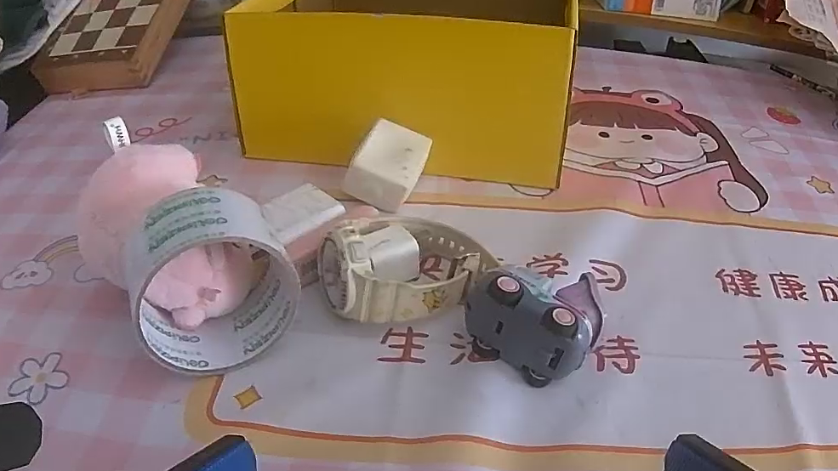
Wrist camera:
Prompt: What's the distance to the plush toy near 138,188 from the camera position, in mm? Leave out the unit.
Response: 289

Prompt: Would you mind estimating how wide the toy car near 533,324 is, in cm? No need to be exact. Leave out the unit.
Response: 7

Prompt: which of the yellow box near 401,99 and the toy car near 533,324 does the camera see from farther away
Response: yellow box

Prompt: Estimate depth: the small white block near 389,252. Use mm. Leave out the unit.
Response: 339

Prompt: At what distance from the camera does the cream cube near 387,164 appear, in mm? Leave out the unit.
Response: 395

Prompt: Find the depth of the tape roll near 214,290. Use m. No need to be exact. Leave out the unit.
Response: 0.30

